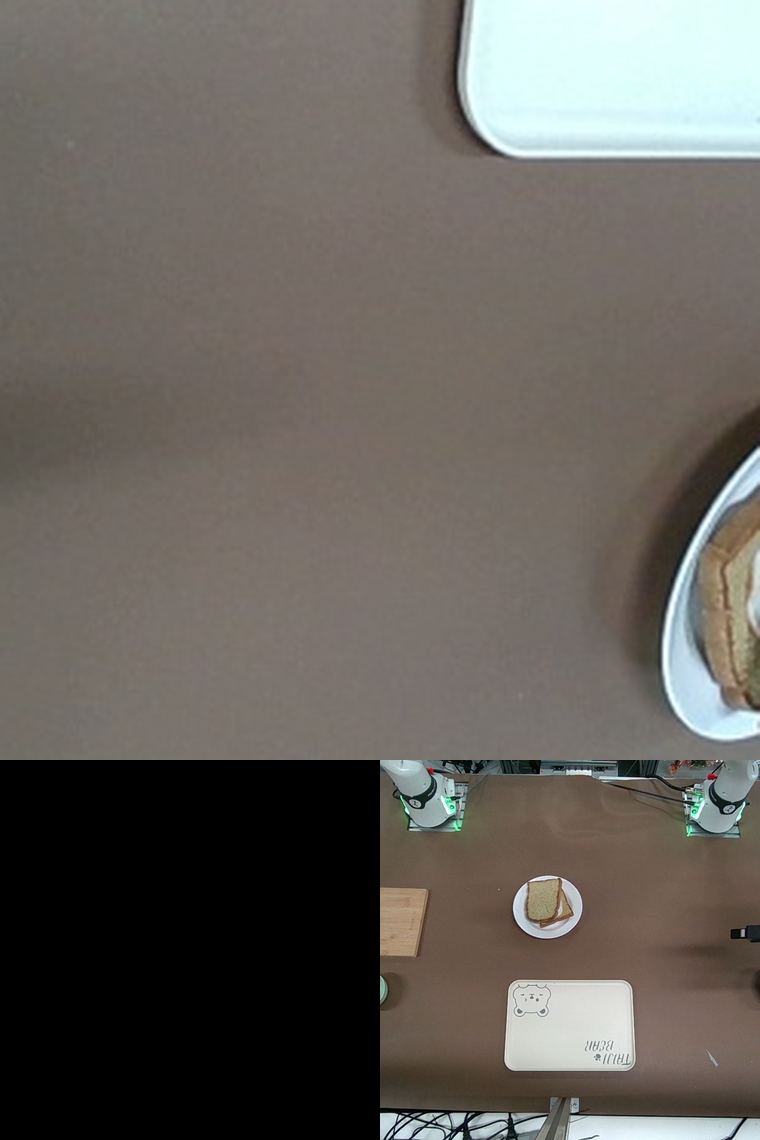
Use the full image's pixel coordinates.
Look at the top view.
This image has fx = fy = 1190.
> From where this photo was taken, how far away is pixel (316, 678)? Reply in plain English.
The range from the camera to pixel (316, 678) is 54 centimetres.
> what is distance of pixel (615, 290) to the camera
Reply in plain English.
In this image, the depth of pixel (615, 290) is roughly 55 centimetres.
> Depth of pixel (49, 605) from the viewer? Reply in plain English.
The camera is separated from pixel (49, 605) by 45 centimetres.
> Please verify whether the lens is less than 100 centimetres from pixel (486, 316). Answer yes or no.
Yes.
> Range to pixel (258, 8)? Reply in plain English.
Pixel (258, 8) sits 42 centimetres from the camera.
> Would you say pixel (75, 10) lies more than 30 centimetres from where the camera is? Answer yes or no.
Yes.
